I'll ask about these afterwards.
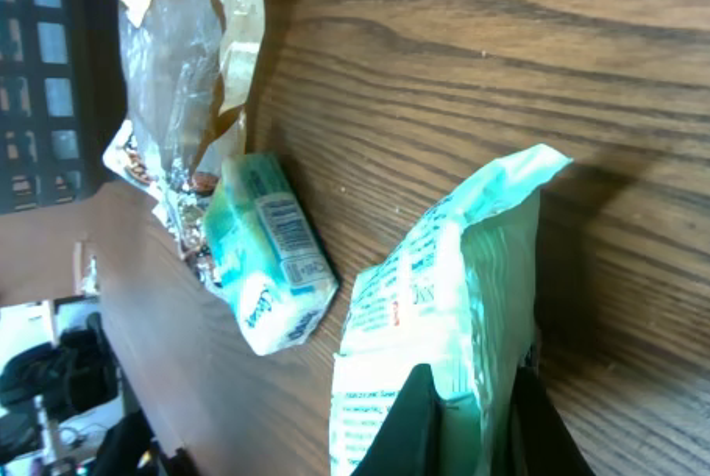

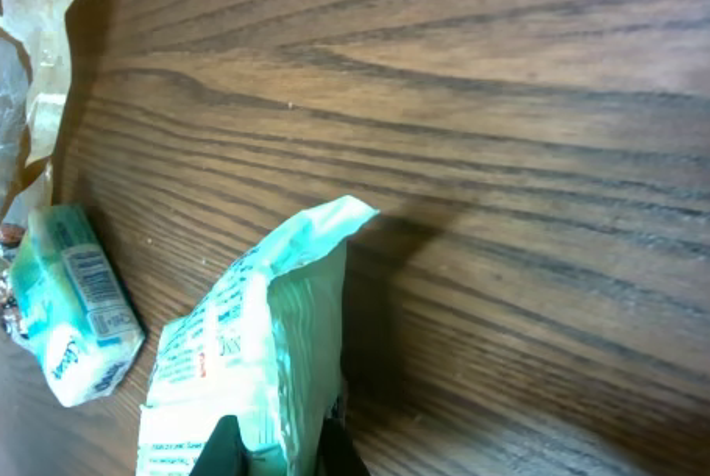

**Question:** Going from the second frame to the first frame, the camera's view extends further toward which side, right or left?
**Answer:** left

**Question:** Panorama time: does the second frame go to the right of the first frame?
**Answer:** yes

